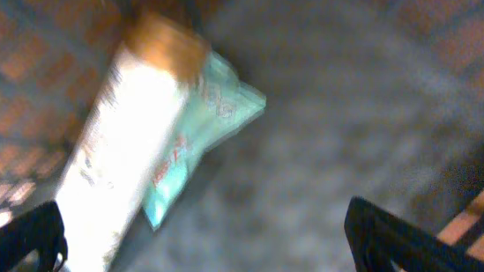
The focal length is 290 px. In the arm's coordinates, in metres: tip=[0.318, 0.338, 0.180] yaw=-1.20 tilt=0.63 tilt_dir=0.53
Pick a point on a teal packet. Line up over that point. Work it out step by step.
Teal packet: pixel (226, 105)
Going straight down, the gripper lands at: (226, 182)
Error right in the picture ≈ 0.001 m
Error up in the picture ≈ 0.066 m
Picture right, in the arm's axes = (cos(yaw), sin(yaw)) = (cos(-1.20), sin(-1.20)) = (0.362, -0.932)
Picture up, in the arm's axes = (-sin(yaw), cos(yaw)) = (0.932, 0.362)
Move = error right × picture right + error up × picture up = 0.001 × (0.362, -0.932) + 0.066 × (0.932, 0.362) = (0.062, 0.023) m
Target = tip + move = (0.318, 0.338) + (0.062, 0.023) = (0.380, 0.361) m
Distance to move = √(0.062² + 0.023²) = 0.066 m
Lined up to begin with (within 0.02 m)? 0.066 ≥ 0.02, so no
